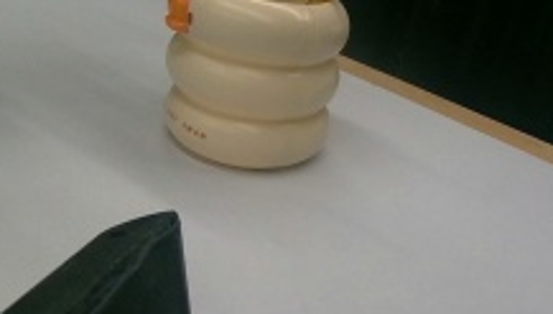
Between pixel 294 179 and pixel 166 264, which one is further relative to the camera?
pixel 294 179

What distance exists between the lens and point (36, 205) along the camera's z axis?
0.936 ft

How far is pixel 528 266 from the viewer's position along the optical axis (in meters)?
0.29

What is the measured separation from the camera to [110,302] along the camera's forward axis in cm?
7.1

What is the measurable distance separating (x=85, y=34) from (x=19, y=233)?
28.3cm

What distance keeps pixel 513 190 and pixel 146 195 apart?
9.42 inches

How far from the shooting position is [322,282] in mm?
258

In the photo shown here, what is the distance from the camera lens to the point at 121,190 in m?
0.31

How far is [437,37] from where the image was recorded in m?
1.72

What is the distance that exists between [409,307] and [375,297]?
1.6 centimetres

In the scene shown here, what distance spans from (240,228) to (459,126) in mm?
252

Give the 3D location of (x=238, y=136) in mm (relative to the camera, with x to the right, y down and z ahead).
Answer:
(-20, -11, 325)

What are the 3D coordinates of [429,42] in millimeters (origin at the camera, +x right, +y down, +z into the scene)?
(489, -367, 1742)

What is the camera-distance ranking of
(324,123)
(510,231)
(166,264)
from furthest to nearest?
(324,123), (510,231), (166,264)

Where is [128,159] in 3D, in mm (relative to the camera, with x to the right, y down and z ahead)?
(-81, 2, 335)

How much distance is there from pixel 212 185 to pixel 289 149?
49 millimetres

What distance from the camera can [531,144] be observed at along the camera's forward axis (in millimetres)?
497

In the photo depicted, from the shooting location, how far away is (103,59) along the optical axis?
46.3 cm

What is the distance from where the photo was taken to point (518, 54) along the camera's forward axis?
1.60 metres

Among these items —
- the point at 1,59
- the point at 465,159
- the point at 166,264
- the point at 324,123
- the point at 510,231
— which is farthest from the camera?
the point at 1,59

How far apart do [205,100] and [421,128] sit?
0.20m

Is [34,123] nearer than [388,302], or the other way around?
[388,302]

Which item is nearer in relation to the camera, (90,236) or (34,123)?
(90,236)
